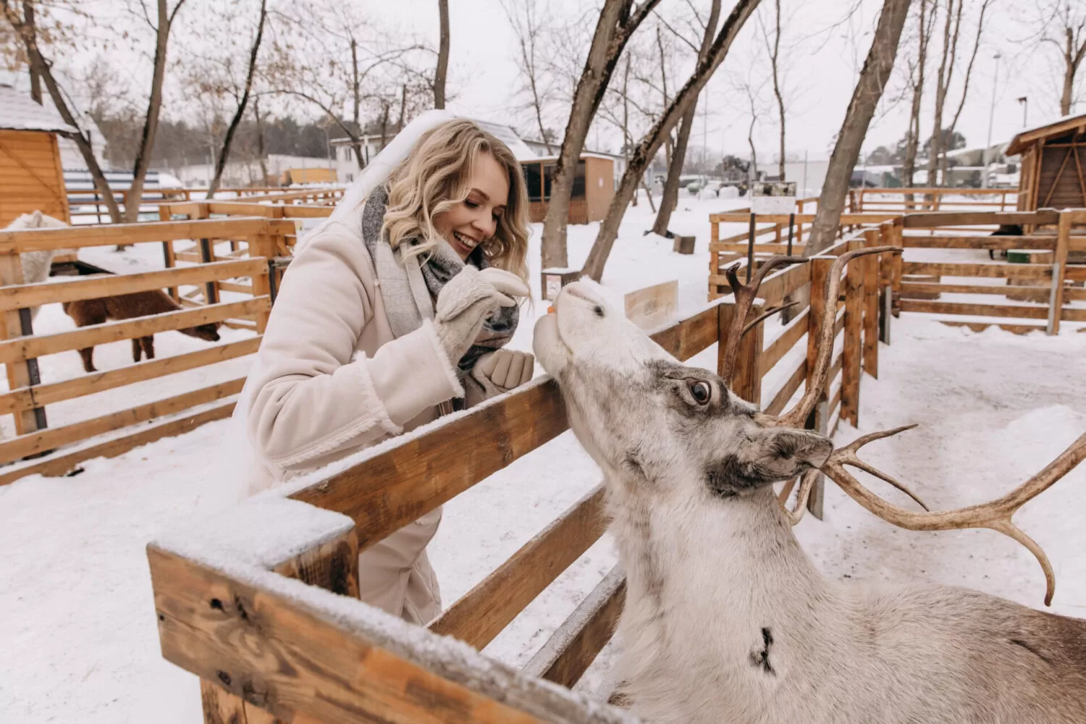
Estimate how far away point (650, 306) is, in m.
3.053
